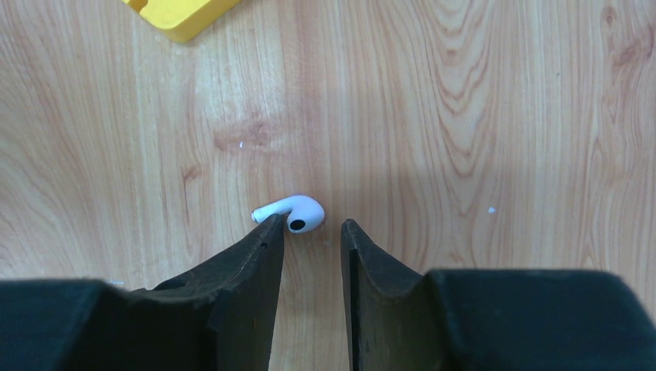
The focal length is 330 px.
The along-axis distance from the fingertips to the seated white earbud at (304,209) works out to 0.6 centimeters.
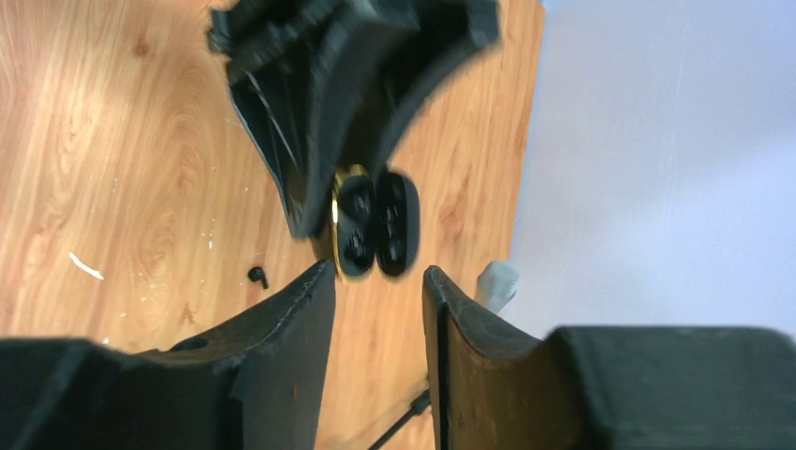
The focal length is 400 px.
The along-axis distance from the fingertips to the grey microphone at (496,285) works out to 16.9 centimeters.
